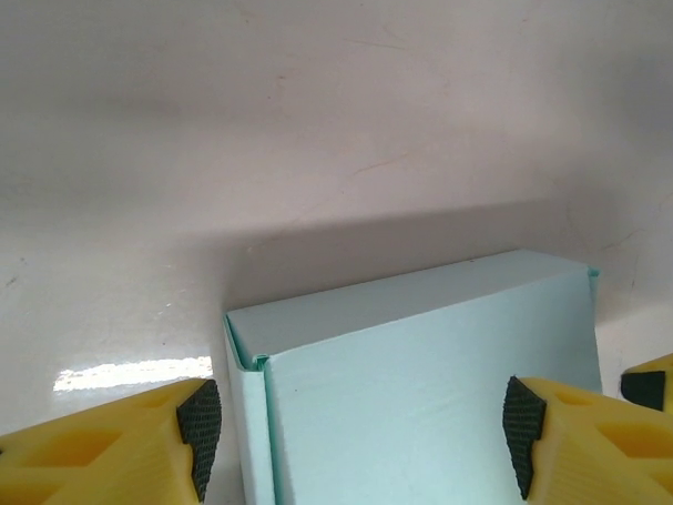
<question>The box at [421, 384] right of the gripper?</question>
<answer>yes</answer>
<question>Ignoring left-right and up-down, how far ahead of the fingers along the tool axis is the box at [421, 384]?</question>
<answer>45 mm</answer>
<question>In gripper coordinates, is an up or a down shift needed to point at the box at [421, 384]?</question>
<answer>down</answer>
